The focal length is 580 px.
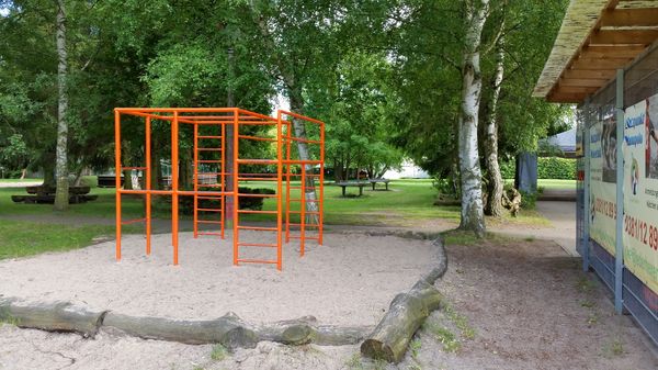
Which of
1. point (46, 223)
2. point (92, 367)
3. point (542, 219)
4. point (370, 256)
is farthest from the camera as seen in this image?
point (542, 219)

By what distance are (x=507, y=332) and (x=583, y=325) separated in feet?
3.07

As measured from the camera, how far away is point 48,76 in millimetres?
17031

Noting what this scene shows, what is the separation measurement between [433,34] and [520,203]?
969 cm

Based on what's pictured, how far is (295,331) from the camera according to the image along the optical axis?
4855 mm

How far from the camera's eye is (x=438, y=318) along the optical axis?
19.5 ft

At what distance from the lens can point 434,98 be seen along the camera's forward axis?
1683 cm

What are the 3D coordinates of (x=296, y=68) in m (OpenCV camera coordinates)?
(-0.70, -2.52, 12.50)

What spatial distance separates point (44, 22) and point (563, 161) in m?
46.5

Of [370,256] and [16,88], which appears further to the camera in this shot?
[16,88]

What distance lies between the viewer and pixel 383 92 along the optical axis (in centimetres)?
1558

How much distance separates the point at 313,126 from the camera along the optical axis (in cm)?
1856

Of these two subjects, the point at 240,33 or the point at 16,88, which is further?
the point at 16,88

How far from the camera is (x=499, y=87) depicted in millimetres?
16359

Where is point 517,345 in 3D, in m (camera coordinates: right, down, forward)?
(1.77, 1.51, 5.43)

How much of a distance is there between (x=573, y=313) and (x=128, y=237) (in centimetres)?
765

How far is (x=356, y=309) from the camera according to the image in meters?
5.73

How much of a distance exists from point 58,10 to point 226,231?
10.6m

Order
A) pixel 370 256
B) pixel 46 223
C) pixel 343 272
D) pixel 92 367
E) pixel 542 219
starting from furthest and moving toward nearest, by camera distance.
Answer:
pixel 542 219
pixel 46 223
pixel 370 256
pixel 343 272
pixel 92 367

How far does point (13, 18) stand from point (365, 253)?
1503 cm

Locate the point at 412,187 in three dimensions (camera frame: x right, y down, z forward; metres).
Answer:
(6.05, 0.16, 41.62)

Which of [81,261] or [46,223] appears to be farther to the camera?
[46,223]

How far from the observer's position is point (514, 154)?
76.2 feet
